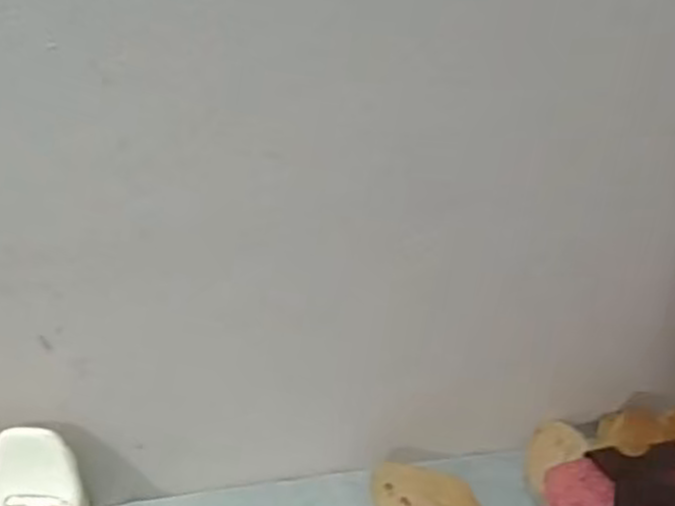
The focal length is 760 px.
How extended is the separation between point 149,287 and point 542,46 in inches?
15.79

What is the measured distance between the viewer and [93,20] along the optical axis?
55.9 centimetres

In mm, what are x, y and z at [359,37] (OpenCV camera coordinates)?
(14, -174, 674)

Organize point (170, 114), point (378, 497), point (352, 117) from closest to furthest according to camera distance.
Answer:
1. point (170, 114)
2. point (352, 117)
3. point (378, 497)

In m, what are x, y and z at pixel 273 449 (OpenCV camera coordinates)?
(-0.071, 0.222, 0.846)

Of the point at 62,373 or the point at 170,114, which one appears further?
the point at 62,373

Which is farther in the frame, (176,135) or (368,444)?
(368,444)

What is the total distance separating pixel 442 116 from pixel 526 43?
88mm

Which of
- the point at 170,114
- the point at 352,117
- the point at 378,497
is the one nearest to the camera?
the point at 170,114

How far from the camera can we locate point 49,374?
0.707 metres

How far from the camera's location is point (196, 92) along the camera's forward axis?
61.9 cm

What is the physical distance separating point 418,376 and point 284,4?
41.7cm

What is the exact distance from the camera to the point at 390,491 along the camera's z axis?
0.807 m

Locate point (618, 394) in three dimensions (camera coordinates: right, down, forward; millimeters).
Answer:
(309, 163, 910)

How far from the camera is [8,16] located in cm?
54.5

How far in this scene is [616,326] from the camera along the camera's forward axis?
0.877 meters

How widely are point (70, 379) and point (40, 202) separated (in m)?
0.199

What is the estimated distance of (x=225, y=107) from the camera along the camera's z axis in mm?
636

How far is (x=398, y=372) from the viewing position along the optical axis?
0.838m

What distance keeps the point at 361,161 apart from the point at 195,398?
0.956 ft

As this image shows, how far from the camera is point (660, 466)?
28.59 inches

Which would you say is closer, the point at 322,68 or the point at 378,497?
the point at 322,68

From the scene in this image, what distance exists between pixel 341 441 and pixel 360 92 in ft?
1.271
